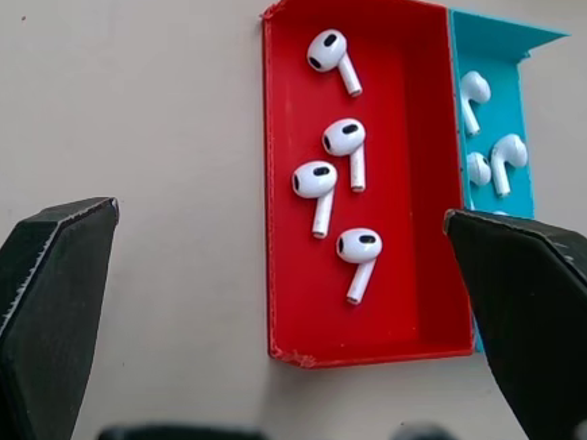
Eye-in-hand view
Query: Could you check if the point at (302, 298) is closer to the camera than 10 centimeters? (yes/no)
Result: No.
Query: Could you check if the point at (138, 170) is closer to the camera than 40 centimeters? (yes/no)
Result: Yes.
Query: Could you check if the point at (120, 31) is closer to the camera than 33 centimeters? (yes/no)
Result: Yes.
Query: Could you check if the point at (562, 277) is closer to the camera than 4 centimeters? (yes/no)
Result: No.
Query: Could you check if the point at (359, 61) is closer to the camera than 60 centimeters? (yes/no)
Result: Yes.
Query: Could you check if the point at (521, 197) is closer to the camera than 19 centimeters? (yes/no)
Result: No.
